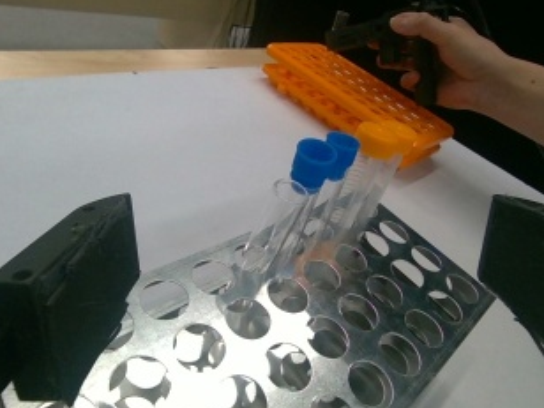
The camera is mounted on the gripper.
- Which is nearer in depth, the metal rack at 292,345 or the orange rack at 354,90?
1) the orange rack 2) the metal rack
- 2
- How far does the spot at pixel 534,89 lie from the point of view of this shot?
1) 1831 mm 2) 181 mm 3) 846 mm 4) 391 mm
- 4
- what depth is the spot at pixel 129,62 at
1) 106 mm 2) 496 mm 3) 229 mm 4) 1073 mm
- 2
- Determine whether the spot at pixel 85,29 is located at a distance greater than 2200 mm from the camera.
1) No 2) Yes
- 1
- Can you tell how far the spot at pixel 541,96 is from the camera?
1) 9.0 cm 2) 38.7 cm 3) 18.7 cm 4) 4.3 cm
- 2
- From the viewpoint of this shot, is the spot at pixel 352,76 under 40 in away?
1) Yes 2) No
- 1
